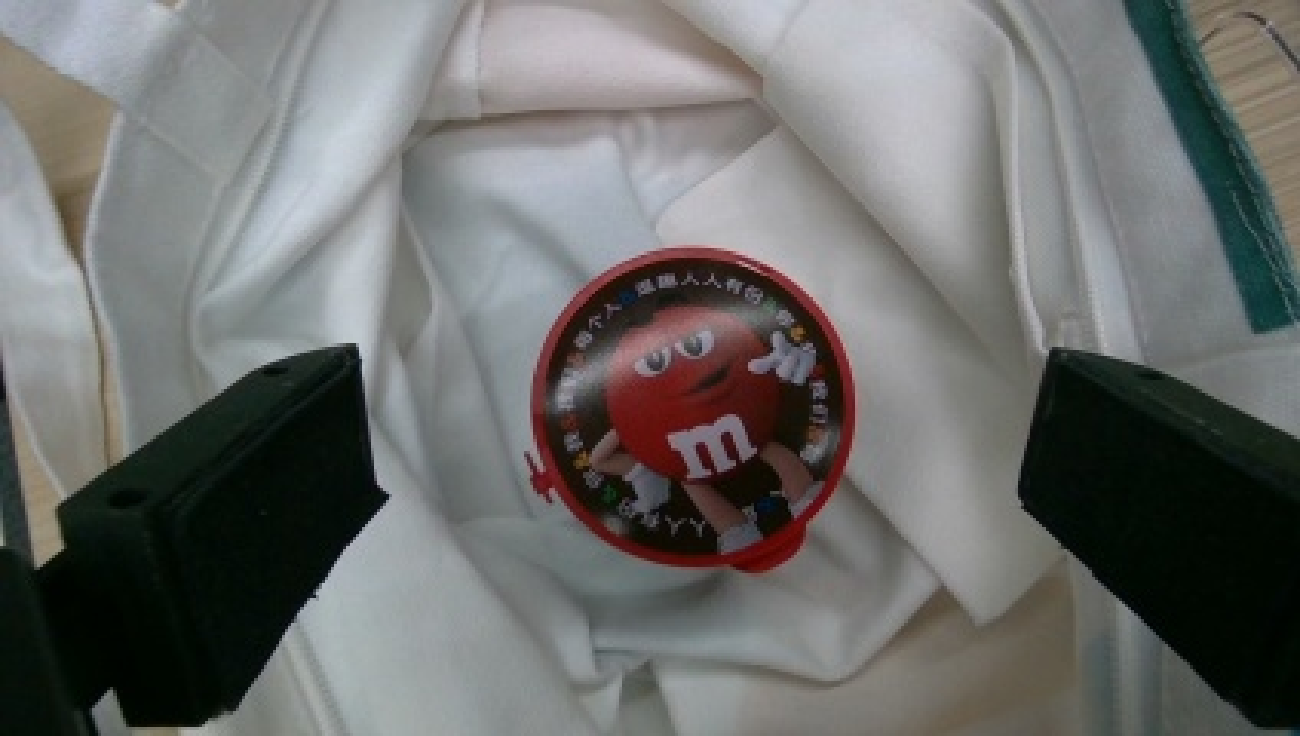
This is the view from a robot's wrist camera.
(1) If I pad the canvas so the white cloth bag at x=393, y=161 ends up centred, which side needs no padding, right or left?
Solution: Right.
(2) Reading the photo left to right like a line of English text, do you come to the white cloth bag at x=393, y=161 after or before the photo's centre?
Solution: Before.
